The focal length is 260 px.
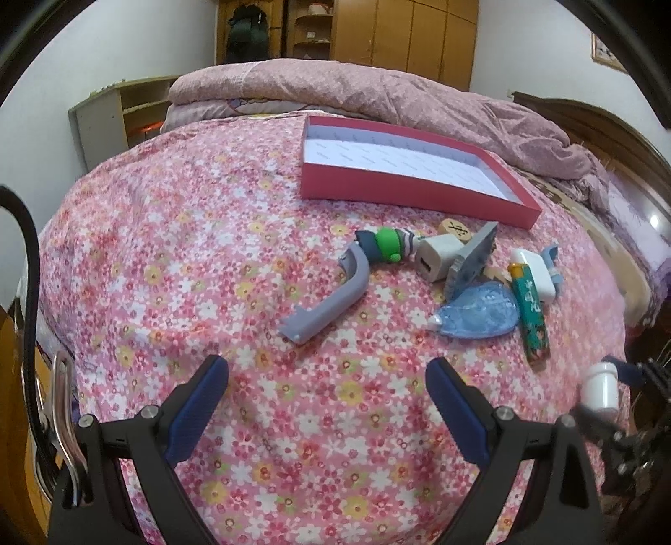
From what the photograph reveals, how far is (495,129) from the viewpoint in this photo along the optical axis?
553mm

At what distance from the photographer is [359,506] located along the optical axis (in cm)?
8.7

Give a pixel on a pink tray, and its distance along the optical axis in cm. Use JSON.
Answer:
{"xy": [403, 193], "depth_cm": 20.6}

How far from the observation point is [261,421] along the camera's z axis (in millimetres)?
109

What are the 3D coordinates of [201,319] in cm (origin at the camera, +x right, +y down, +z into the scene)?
(-7.3, 1.9, 13.8)

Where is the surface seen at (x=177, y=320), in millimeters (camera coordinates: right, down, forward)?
(-88, 20, 134)

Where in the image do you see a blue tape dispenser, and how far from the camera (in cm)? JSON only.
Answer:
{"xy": [478, 312], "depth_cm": 14.5}

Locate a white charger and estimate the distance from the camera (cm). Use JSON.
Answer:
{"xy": [436, 258], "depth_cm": 15.6}

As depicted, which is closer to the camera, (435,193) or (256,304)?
(256,304)

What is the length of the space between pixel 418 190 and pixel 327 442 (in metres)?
0.20

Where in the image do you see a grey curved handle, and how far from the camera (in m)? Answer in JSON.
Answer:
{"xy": [336, 300], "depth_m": 0.137}

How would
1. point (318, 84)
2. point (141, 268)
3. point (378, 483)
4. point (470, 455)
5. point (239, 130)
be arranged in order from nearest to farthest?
point (470, 455)
point (378, 483)
point (141, 268)
point (239, 130)
point (318, 84)

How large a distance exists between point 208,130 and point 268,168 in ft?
0.97

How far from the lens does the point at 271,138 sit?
311 millimetres

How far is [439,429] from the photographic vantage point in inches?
4.31

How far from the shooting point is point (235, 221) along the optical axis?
0.629 ft

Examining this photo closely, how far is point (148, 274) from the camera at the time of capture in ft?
0.47

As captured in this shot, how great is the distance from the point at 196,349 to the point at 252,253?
0.251ft

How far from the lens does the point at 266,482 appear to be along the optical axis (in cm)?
9.1

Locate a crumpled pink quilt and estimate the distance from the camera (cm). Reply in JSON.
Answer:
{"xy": [378, 97], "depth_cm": 59.6}

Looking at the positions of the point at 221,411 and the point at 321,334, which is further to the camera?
the point at 321,334

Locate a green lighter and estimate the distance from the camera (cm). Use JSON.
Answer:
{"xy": [531, 317], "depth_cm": 14.3}

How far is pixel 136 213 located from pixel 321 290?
174mm
